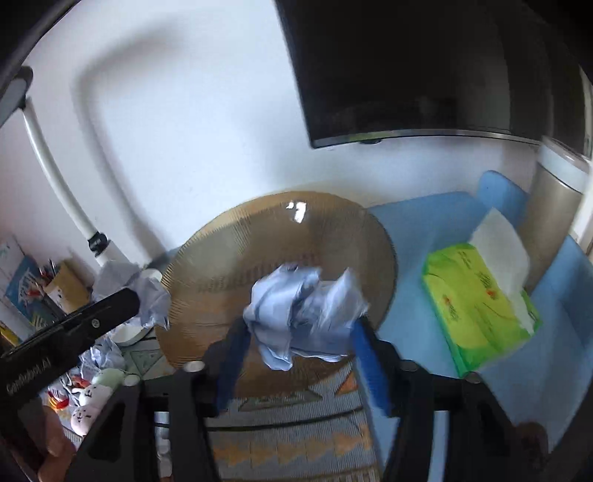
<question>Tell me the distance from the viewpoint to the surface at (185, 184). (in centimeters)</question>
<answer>33.0cm</answer>
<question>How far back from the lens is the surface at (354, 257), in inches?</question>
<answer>10.6in</answer>
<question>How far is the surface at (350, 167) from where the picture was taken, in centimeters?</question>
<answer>35.3cm</answer>
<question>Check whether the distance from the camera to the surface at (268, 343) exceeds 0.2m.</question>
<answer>no</answer>
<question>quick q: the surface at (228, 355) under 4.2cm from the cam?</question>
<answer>no</answer>
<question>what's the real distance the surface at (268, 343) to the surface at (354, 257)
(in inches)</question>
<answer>7.1in</answer>
